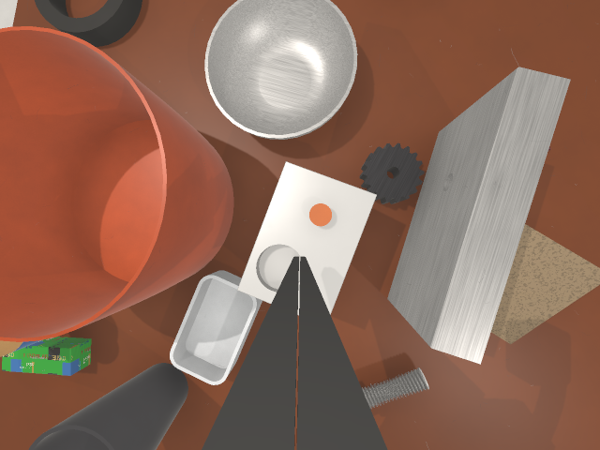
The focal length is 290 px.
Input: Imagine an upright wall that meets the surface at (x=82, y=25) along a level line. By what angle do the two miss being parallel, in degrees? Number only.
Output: 90
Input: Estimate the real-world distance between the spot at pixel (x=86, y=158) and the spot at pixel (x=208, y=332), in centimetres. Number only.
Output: 22.9
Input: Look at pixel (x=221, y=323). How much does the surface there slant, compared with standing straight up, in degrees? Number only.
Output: 90
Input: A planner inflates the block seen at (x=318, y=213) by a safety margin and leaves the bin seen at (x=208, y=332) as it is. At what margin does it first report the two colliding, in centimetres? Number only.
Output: 1.2
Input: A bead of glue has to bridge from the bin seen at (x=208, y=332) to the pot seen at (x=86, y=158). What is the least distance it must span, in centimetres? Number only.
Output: 1.0
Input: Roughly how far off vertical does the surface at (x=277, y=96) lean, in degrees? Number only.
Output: 90
